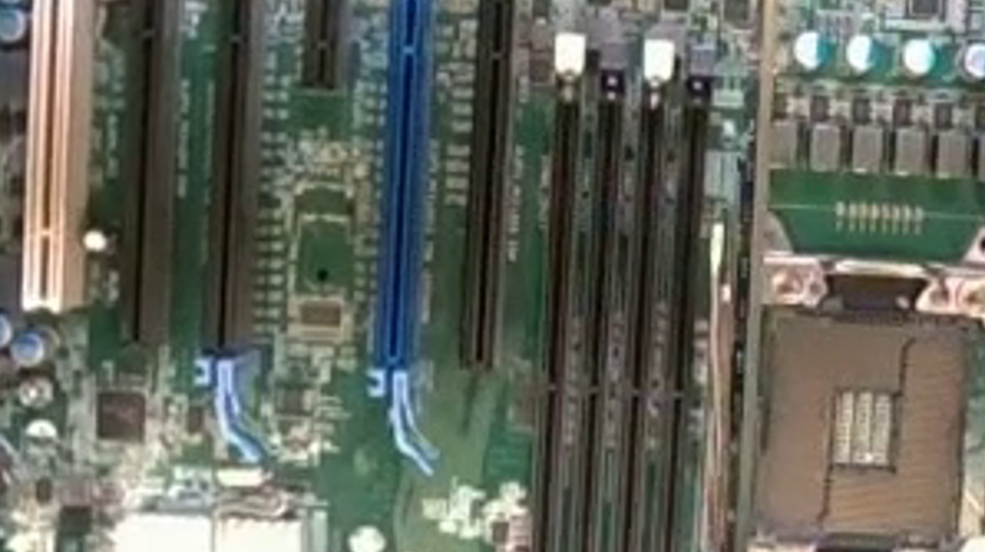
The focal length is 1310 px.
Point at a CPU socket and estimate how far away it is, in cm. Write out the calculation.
Position in the image: (867, 408)
Opposite edges: (857, 534), (869, 319)
Span in pixels = sqrt((869 - 857)^2 + (534 - 319)^2) = 215 px
Physical span: about 5.4 cm
Depth = focal length * physical span / span in pixels = 1310 * 5.4 / 215 = 32.9 cm
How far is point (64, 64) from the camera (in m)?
0.296
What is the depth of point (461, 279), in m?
0.316
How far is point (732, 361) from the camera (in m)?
0.319
